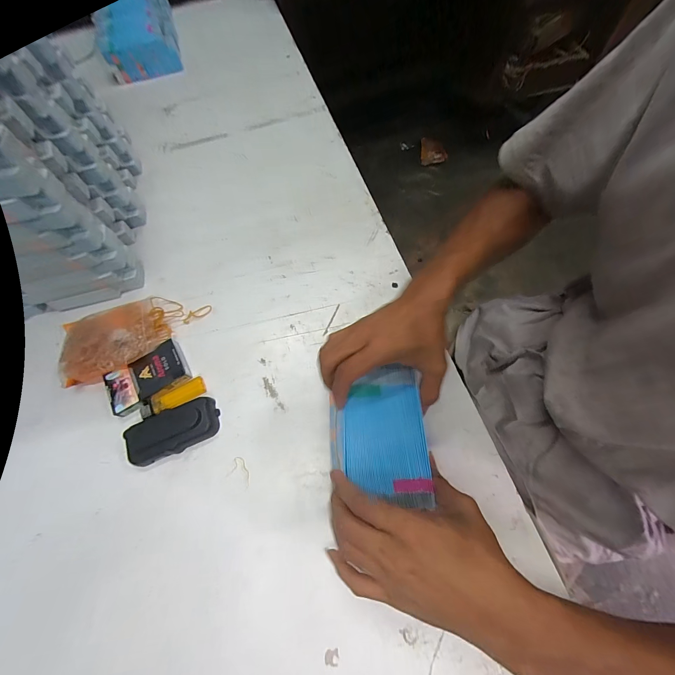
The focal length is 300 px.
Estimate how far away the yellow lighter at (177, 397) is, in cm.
39.3
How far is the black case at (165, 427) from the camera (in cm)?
36.9
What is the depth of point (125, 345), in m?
0.407
